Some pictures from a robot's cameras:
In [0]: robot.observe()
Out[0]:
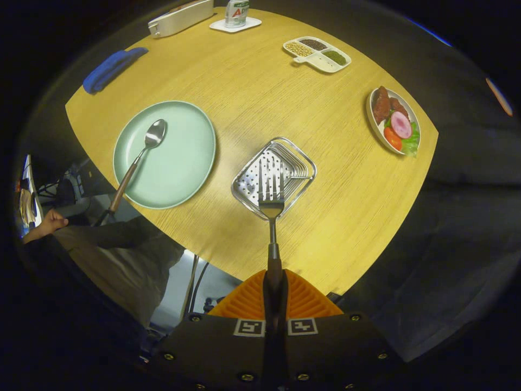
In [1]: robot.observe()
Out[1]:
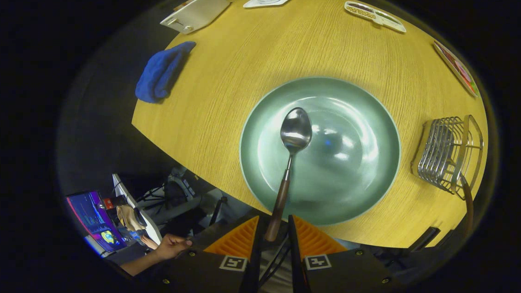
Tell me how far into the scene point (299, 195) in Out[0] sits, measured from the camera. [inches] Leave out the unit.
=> 12.1
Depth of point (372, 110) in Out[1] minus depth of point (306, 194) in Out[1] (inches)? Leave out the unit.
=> -1.7
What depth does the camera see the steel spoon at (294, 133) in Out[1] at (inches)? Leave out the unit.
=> 7.4
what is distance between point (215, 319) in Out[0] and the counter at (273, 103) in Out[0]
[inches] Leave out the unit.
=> 13.8
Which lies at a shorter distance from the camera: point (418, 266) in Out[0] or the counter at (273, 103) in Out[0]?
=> counter at (273, 103) in Out[0]
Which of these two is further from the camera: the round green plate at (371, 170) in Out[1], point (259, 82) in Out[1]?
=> point (259, 82) in Out[1]
